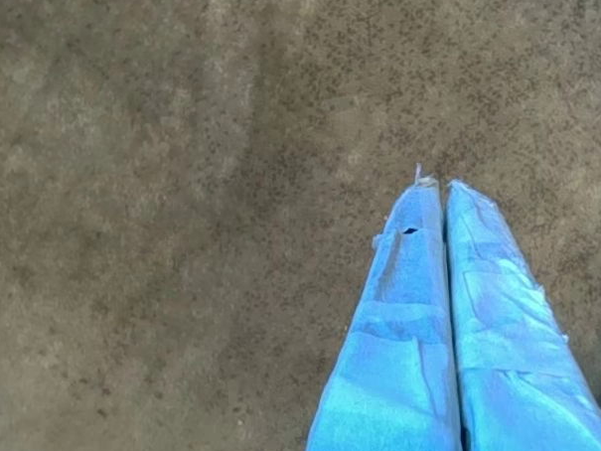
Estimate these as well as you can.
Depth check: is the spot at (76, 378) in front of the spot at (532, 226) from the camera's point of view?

no

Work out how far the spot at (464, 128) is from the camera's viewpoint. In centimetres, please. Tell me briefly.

48.0 centimeters, roughly.

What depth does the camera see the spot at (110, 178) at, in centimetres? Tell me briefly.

Its depth is about 52.3 centimeters.

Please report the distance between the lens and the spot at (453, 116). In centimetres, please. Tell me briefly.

The depth is 47.9 centimeters.

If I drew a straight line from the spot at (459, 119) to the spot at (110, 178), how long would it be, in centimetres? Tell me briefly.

Somewhere around 27.4 centimeters.

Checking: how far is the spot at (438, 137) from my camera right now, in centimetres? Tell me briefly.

Somewhere near 48.3 centimeters.

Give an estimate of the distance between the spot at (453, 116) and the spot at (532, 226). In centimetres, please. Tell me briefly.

About 10.7 centimeters, straight-line.

